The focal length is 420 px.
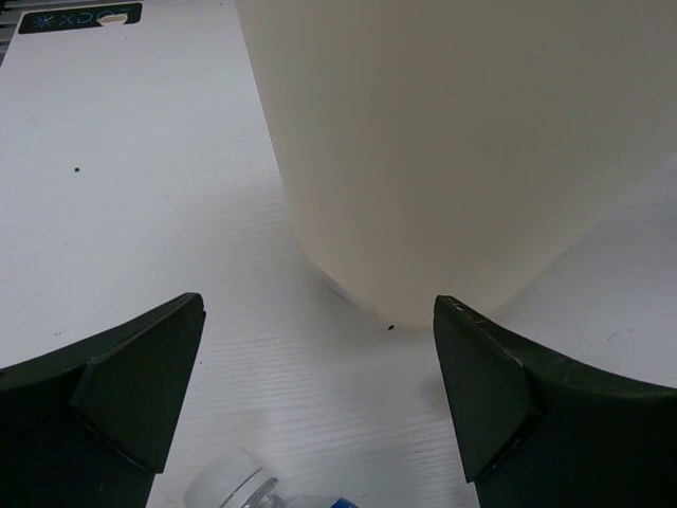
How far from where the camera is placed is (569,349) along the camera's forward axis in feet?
0.738

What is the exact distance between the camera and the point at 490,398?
0.095 metres

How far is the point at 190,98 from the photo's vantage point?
0.334 meters

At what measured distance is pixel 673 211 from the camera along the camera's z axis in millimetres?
269

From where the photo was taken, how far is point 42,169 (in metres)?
0.299

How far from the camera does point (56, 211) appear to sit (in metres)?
0.280

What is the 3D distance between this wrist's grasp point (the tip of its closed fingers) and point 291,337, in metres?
0.089

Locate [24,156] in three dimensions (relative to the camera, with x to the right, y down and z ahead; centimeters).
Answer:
(-22.8, -7.6, 30.6)

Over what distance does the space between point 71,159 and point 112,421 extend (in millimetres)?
279

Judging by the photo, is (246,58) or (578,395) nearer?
(578,395)

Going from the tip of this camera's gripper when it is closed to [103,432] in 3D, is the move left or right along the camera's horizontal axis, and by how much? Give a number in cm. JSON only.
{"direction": "left", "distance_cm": 4.3}

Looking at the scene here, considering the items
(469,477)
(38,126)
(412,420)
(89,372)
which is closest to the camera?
(89,372)

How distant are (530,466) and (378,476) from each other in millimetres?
138

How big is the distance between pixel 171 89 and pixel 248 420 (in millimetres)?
271

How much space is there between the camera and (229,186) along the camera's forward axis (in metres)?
0.288

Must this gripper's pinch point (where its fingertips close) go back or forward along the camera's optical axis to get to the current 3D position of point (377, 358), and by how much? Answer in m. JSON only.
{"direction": "forward", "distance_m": 0.076}

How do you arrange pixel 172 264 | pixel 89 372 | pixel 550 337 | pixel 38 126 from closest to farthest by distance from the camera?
pixel 89 372 < pixel 550 337 < pixel 172 264 < pixel 38 126

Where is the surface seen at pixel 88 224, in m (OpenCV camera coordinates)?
(-0.161, -0.022, 0.274)

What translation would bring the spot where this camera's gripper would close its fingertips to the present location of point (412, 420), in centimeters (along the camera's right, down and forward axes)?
(4.6, 6.5, 5.9)

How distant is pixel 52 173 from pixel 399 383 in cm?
28.1

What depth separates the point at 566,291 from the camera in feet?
0.795

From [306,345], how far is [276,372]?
0.070 feet

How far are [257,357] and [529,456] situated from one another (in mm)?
170

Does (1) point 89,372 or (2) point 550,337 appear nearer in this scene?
(1) point 89,372

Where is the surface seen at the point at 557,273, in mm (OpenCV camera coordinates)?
(137, 9, 248)

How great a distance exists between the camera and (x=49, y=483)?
0.240 feet

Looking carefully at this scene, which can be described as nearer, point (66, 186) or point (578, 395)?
point (578, 395)
